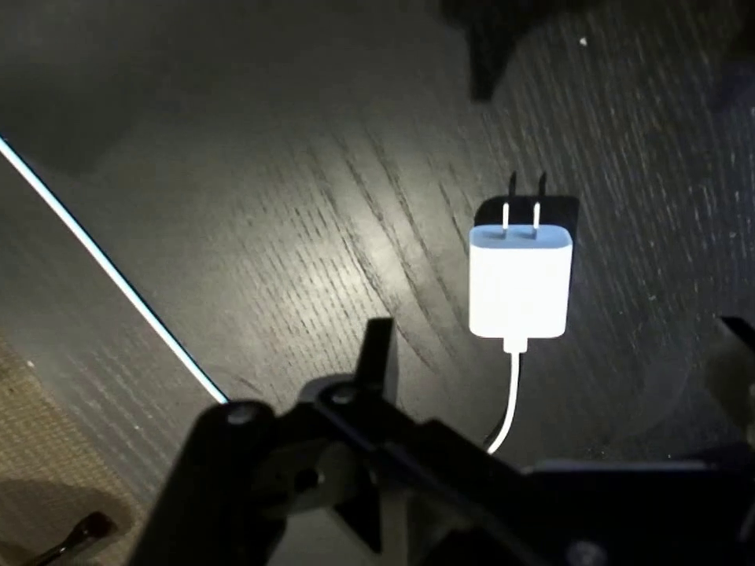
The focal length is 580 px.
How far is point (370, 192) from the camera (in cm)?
25.9
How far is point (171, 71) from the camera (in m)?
0.238
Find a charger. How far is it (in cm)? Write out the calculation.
Location: (520, 252)
Endpoints: (469, 327), (565, 327)
Span in pixels = 565 - 469 = 96 px
Actual span ≈ 4.3 cm
Distance from the camera = focal length · actual span / span in pixels = 580 · 4.3 / 96 = 26.0 cm
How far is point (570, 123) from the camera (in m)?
0.244
